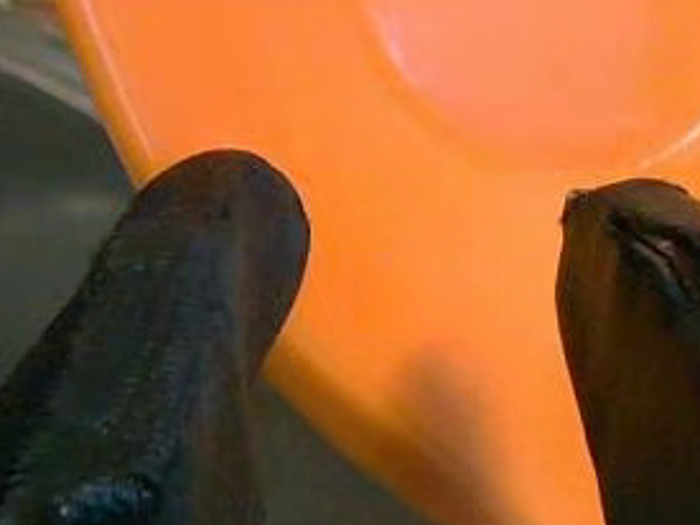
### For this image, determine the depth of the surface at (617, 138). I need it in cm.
Close to 17.3 cm.

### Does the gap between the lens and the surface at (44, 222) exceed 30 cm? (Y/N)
Y

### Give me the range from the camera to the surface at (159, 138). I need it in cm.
11.2 cm or so.

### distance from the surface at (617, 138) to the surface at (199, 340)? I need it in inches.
Around 4.8 in.

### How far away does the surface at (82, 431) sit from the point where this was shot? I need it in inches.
The depth is 2.5 in.

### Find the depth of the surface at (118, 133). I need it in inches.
About 4.3 in from the camera.

